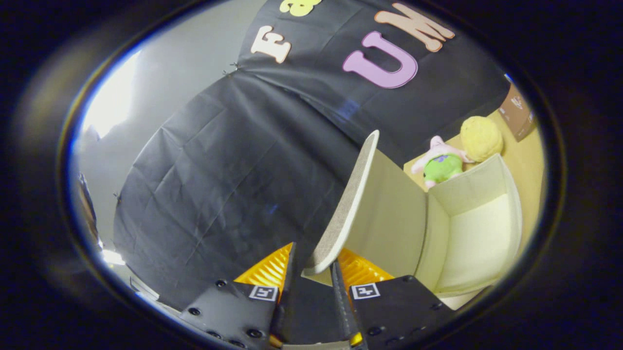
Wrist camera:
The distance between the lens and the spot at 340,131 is 81.8 cm.
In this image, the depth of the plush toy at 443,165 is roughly 37.0 cm.
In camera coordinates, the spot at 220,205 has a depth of 60.7 cm.
